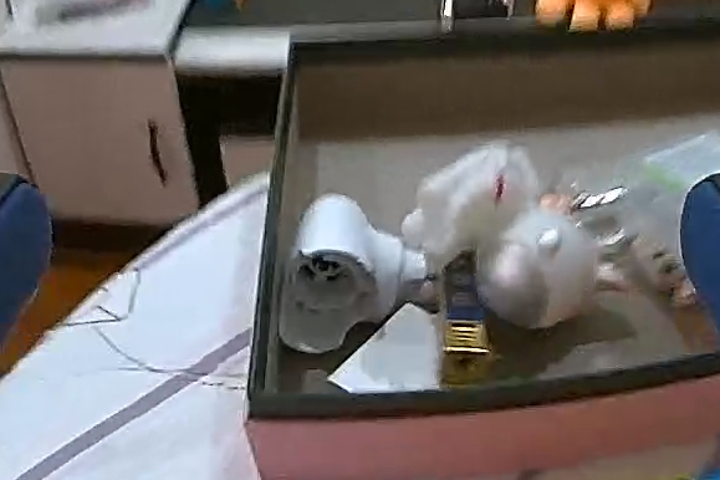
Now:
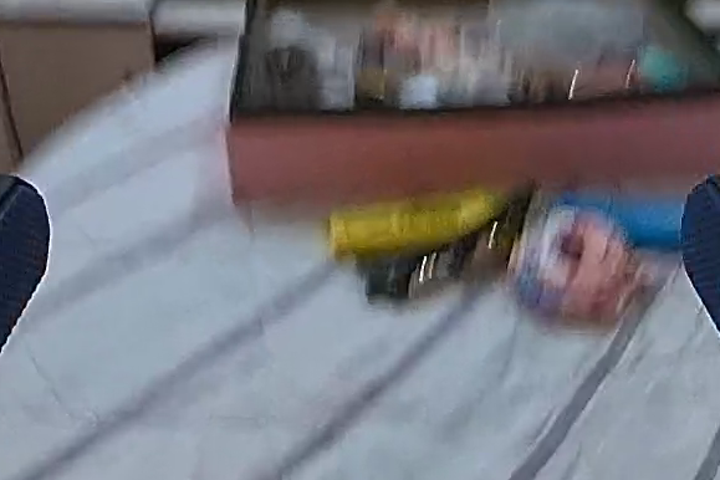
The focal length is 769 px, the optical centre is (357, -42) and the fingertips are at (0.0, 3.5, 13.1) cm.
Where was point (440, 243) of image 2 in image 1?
out of view
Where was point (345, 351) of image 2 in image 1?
out of view
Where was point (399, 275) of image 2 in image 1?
out of view
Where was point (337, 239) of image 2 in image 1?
out of view
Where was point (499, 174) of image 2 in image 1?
[626, 453]
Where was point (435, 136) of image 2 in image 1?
[540, 420]
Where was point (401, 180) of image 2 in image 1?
[496, 468]
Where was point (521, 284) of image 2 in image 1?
out of view
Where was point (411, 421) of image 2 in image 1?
out of view
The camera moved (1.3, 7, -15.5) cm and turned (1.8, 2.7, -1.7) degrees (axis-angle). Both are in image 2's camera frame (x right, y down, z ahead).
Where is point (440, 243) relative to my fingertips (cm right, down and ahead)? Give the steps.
Same point in image 1: out of view, so can't triangulate
Estimated depth ~ 33.0 cm
Right of the camera ~ 3.8 cm
Down from the camera ~ 12.9 cm
From the fingertips = (right, down, depth) - fingertips = (3.8, 12.9, 33.0) - (0.0, 3.5, 13.1) = (3.8, 9.4, 19.9) cm
Between the fingers? no
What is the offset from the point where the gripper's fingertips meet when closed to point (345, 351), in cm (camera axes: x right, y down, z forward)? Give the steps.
Same point in image 1: out of view, so can't triangulate
Estimated depth ~ 28.0 cm
Right of the camera ~ -0.5 cm
Down from the camera ~ 15.8 cm
From the fingertips = (right, down, depth) - fingertips = (-0.5, 15.8, 28.0) - (0.0, 3.5, 13.1) = (-0.5, 12.3, 14.9) cm
Between the fingers? no
